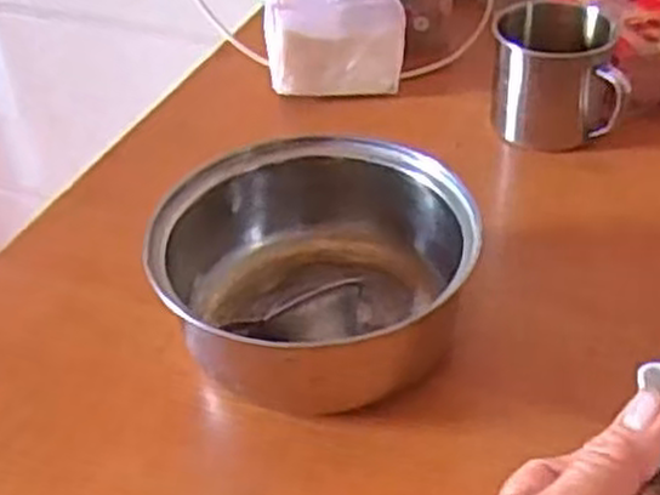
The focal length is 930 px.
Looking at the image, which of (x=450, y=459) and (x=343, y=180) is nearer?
(x=450, y=459)

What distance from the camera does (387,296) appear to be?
20.78 inches

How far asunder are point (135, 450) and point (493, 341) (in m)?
0.194

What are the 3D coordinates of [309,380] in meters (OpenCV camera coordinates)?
(-0.009, 0.063, 0.444)

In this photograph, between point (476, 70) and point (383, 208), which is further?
point (476, 70)

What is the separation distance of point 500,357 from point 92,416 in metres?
0.213

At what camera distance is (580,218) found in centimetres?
60.4

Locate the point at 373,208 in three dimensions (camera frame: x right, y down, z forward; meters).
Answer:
(0.024, -0.022, 0.514)

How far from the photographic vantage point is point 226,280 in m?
0.538

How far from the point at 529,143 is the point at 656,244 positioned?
0.393 ft

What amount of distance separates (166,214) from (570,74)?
29.8 cm

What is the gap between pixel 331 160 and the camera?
1.642 feet

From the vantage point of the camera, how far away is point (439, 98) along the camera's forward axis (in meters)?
0.702

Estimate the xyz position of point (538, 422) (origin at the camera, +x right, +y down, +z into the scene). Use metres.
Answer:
(0.103, 0.086, 0.456)

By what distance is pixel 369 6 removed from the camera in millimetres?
673

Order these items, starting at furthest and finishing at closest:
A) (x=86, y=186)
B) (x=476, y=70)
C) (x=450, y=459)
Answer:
(x=476, y=70) → (x=86, y=186) → (x=450, y=459)

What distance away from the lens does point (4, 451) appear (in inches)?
18.32

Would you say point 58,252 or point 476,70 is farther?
point 476,70

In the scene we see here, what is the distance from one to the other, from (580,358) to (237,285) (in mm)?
197

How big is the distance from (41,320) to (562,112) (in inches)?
14.27

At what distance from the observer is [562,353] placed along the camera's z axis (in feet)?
1.610

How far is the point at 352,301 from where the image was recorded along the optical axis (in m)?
0.476

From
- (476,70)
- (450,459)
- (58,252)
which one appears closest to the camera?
(450,459)
